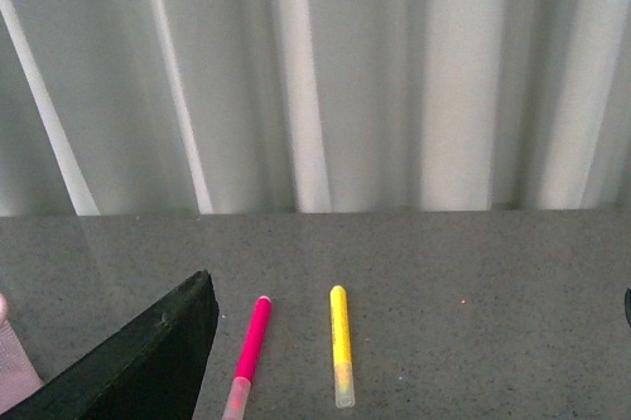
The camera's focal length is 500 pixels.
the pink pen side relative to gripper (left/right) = left
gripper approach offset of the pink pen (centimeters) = 21.2
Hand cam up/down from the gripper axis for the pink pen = down
